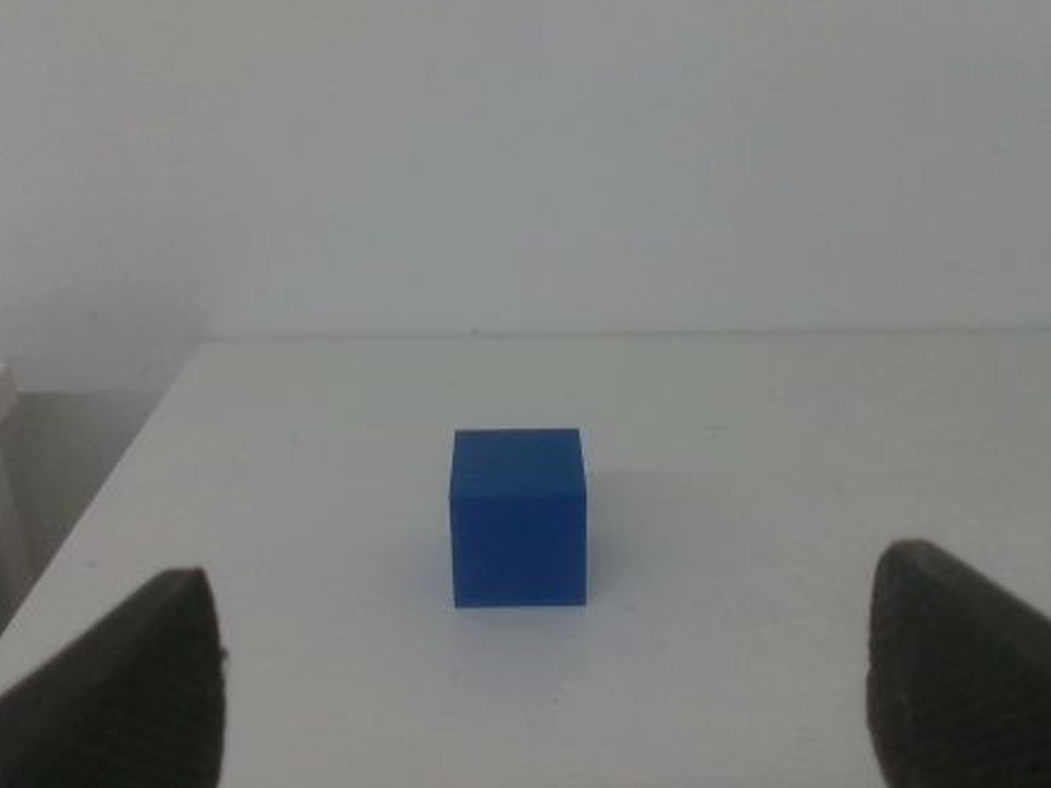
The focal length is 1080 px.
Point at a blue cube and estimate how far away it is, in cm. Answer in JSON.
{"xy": [515, 465], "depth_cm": 41.8}
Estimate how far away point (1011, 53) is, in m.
0.581
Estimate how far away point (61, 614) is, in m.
0.426
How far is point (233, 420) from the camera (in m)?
0.574
